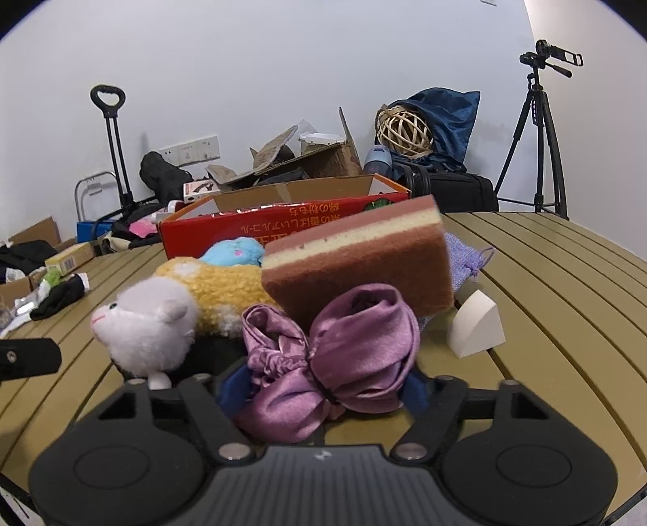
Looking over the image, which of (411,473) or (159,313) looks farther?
(159,313)

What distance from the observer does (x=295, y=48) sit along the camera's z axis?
820 mm

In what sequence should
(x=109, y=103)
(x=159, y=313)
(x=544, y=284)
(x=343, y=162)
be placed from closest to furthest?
(x=159, y=313)
(x=544, y=284)
(x=343, y=162)
(x=109, y=103)

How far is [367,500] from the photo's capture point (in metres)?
0.042

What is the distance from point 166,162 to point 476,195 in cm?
103.7

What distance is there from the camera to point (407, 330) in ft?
0.370

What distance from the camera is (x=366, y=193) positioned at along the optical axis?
1.813 ft

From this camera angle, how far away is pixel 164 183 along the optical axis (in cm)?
89.4

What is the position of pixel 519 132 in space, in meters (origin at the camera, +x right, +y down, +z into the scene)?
(0.653, -0.538, 0.747)

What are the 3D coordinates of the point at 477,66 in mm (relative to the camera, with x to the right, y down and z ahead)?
(607, -901, 827)

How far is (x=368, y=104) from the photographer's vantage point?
3.031 feet

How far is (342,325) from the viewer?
0.111m

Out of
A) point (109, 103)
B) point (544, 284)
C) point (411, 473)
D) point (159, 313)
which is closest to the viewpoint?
point (411, 473)

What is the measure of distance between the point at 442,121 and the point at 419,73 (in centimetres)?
31.0

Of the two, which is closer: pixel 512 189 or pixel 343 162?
pixel 343 162

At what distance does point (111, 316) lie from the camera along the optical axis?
131 millimetres

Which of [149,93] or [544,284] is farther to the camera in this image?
[149,93]

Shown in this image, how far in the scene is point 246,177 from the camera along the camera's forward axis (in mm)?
668

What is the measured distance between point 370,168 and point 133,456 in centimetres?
71.6

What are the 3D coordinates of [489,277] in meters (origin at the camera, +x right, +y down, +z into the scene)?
(0.170, -0.015, 0.279)

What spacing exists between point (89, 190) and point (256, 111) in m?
0.841

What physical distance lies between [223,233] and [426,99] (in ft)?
2.758

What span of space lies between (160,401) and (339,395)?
7.0 centimetres
